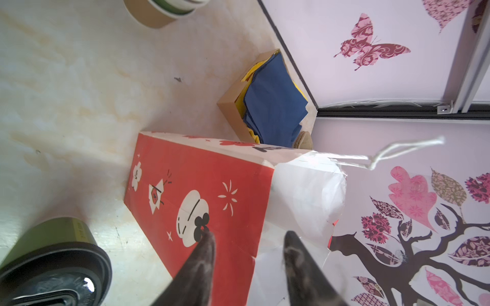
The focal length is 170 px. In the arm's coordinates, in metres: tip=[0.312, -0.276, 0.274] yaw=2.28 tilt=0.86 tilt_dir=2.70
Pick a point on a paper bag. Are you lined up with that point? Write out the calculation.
Paper bag: pixel (201, 191)
Spot straight below the gripper: (125, 162)
Offset right in the picture: about 0.010 m
Offset up in the picture: about 0.010 m, after correcting for the viewing angle (in raw pixels, the point is below the landing spot)
Picture right, in the arm's axes = (cos(yaw), sin(yaw)) = (cos(2.28), sin(2.28)) = (-0.651, 0.759)
Picture up, in the arm's axes = (-sin(yaw), cos(yaw)) = (-0.759, -0.651)
Move = offset right * picture right + offset up * picture up = 0.010 * (-0.651, 0.759) + 0.010 * (-0.759, -0.651) = (-0.014, 0.001) m
New position = tip + move = (0.312, -0.276) + (-0.014, 0.001) = (0.298, -0.275) m
Distance to move = sqrt((-0.014)^2 + 0.001^2) = 0.014 m
Lined up (within 0.02 m)? 0.014 < 0.02, so yes
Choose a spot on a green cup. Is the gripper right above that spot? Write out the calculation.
Green cup: pixel (52, 235)
Spot straight below the gripper: (125, 162)
Offset right in the picture: about -0.080 m
Offset up in the picture: about -0.046 m
Picture right, in the arm's axes = (cos(yaw), sin(yaw)) = (cos(2.28), sin(2.28)) = (-0.651, 0.759)
Picture up, in the arm's axes = (-sin(yaw), cos(yaw)) = (-0.759, -0.651)
Move = offset right * picture right + offset up * picture up = -0.080 * (-0.651, 0.759) + (-0.046) * (-0.759, -0.651) = (0.087, -0.031) m
New position = tip + move = (0.312, -0.276) + (0.087, -0.031) = (0.399, -0.307) m
Distance to move = sqrt(0.087^2 + (-0.031)^2) = 0.092 m
Lined up (within 0.02 m)? 0.092 >= 0.02, so no
